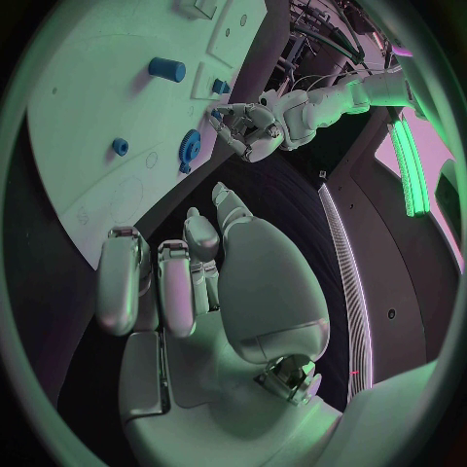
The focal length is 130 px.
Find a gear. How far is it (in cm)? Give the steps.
Location: (189, 148)
Endpoints: (182, 162), (198, 131)
Size in the image = sqrt((198 - 182)^2 + (162 - 131)^2) = 35 px
Actual size ≈ 6.2 cm
Depth = focal length * actual size / size in the image = 130 * 6.2 / 35 = 23.0 cm
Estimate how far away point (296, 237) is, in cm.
117.1
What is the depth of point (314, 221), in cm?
165.5
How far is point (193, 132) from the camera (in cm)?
22.5
